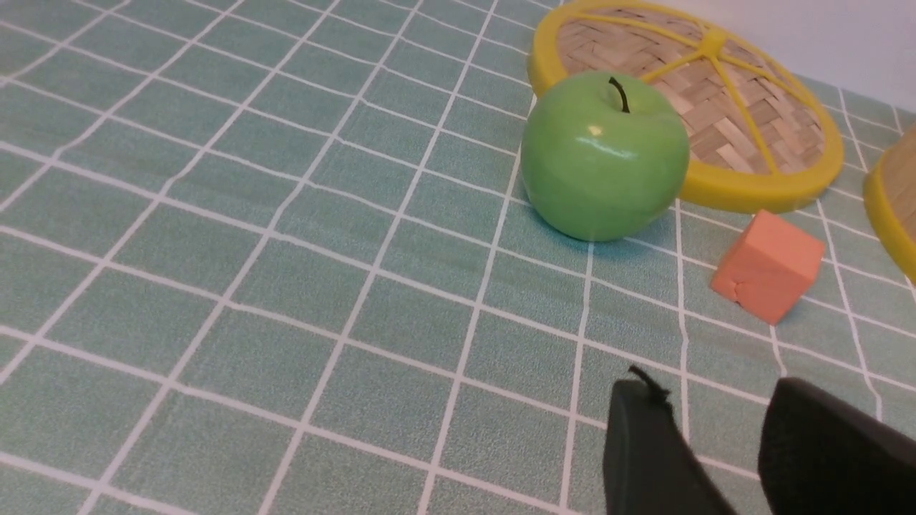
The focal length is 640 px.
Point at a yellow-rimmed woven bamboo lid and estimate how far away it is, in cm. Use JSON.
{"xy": [761, 129], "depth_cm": 40.3}
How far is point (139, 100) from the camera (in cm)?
31.7
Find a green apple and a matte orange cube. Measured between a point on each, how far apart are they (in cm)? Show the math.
Green apple: pixel (605, 141), depth ≈ 28.4 cm
Matte orange cube: pixel (764, 276), depth ≈ 31.0 cm
Difference across the image ≈ 10.1 cm
Depth difference = 31.0 − 28.4 = 2.6 cm
Total distance = √(difference across the image² + depth difference²) = √(10.1² + 2.6²) = 10.4 cm
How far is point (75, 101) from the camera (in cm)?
30.6
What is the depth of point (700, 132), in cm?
38.5
